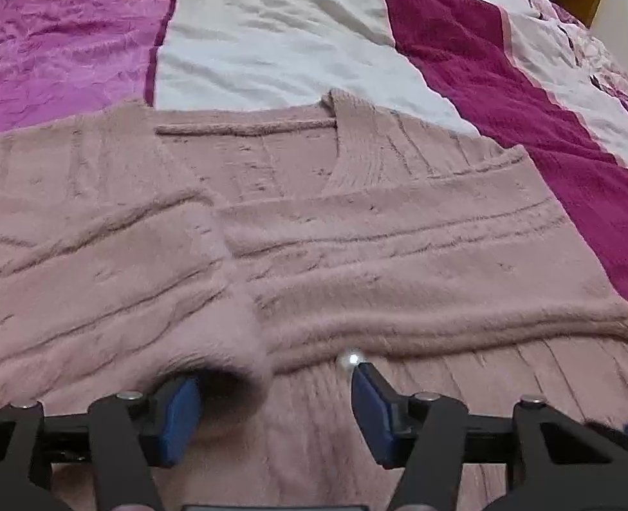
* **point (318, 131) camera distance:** 34.8 centimetres
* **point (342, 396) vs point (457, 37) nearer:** point (342, 396)
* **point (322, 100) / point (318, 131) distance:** 4.3 centimetres
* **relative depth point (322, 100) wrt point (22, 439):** 30.2 centimetres
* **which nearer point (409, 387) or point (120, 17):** point (409, 387)
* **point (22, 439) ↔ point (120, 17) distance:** 52.8 centimetres
